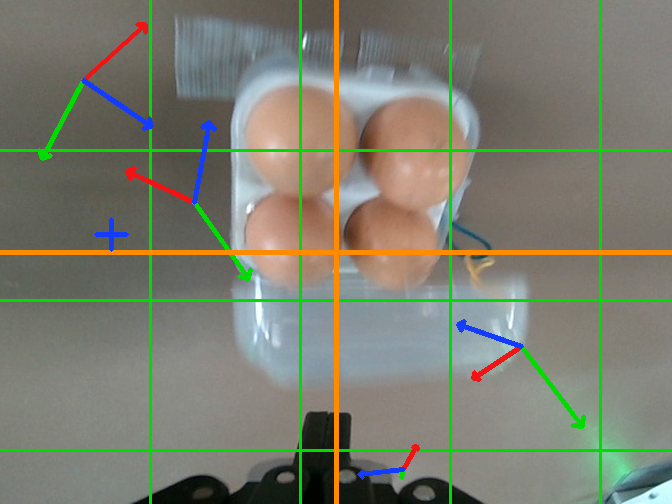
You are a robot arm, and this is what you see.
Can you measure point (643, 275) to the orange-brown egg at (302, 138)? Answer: 30.7 centimetres
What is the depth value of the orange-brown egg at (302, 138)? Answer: 17.2 centimetres
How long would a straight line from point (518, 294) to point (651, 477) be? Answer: 52.5 centimetres
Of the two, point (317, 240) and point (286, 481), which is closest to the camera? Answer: point (286, 481)
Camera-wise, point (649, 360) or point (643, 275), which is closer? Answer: point (643, 275)
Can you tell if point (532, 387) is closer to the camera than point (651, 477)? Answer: yes
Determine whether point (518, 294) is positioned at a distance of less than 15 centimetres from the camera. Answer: no
